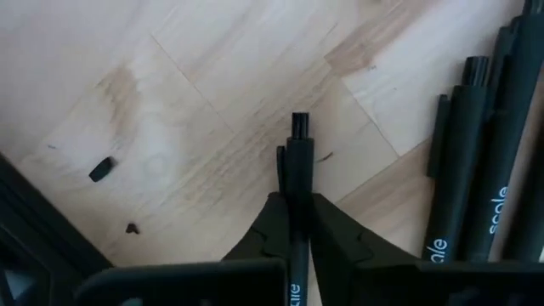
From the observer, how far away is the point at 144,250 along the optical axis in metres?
0.107

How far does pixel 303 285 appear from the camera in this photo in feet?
0.329

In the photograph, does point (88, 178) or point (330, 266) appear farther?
point (88, 178)

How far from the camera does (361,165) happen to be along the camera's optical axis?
9.8 cm

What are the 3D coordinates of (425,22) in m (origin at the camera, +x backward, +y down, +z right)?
(-0.088, -0.043, 0.049)

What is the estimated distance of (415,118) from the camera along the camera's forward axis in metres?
0.094

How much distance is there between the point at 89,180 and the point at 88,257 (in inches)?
1.15

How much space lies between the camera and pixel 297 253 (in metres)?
0.096

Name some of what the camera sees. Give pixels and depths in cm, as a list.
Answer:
- black pen (297, 170): 9.2 cm

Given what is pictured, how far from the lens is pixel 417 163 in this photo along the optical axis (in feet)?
0.321

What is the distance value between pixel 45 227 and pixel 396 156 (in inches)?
5.06

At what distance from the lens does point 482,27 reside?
88 millimetres

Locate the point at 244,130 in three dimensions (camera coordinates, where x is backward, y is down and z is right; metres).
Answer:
(-0.096, -0.009, -0.010)

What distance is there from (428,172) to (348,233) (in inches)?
1.78

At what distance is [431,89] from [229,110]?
69 millimetres

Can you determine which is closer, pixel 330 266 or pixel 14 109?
pixel 330 266

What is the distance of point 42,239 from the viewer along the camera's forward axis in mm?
98
